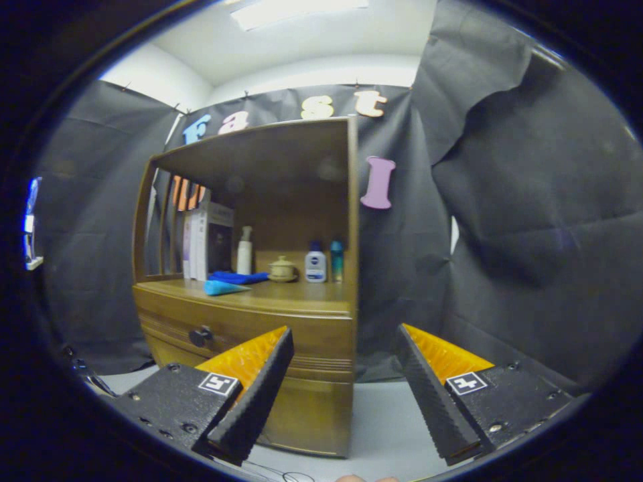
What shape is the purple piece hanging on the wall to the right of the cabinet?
It is shaped like a capital letter I.
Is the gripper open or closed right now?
It is open.
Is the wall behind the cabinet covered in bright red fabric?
No, it is covered in a black sheet material.
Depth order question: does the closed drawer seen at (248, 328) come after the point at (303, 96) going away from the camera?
No
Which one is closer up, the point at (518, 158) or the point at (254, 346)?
The point at (254, 346)
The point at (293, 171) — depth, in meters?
About 0.608m
